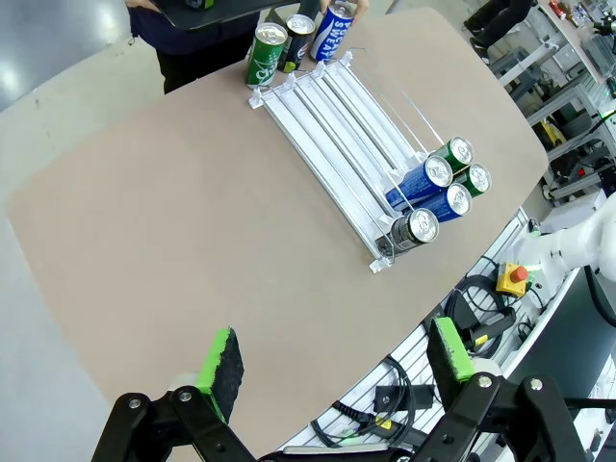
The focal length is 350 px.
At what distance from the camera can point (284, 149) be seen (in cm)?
59.3

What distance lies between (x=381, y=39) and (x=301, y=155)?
1.333 feet

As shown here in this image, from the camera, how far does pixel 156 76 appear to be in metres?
1.47

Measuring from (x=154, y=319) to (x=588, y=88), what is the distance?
2.44 metres

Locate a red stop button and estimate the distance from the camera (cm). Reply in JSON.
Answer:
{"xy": [512, 277], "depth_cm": 79.3}

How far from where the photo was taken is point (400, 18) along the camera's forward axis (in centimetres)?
77.1

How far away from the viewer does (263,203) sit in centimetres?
56.4

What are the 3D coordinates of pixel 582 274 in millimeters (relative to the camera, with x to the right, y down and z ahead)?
(886, 89, 905)

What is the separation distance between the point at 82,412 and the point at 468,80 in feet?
5.66

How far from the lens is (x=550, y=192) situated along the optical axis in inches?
82.07

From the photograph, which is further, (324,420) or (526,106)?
(526,106)

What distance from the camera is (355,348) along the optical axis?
1.853 feet

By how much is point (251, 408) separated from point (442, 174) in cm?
46.9

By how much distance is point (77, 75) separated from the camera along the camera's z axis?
134.0 centimetres

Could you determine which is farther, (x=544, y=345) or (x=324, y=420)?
(x=544, y=345)

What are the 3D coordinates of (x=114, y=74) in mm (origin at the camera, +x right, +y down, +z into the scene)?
(-1012, -876, 1403)

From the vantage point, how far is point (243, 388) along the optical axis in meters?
0.50

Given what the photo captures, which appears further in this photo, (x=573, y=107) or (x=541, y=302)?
(x=573, y=107)
